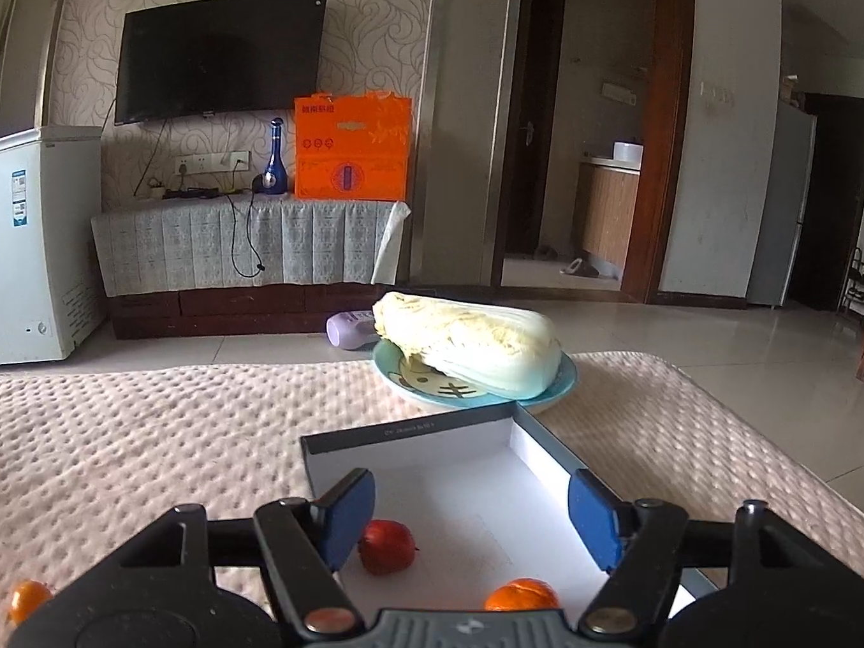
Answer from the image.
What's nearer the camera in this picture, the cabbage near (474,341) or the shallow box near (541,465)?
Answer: shallow box
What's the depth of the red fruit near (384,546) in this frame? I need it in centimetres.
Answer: 25.0
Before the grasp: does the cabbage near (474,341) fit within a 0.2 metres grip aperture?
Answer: yes
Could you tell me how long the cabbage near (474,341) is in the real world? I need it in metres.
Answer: 0.200
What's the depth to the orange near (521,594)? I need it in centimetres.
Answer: 22.0
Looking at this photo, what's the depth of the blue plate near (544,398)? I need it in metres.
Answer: 0.446
